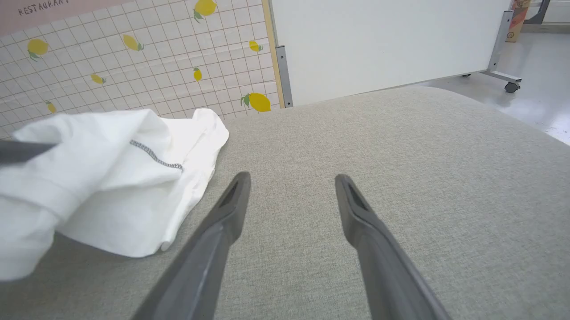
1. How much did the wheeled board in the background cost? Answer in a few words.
Can't tell from the photo.
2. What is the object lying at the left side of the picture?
It is a piece of white fabric, which looks like a garment.
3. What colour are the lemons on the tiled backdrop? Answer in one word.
Yellow
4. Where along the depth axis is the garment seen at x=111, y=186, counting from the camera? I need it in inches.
6.7 inches
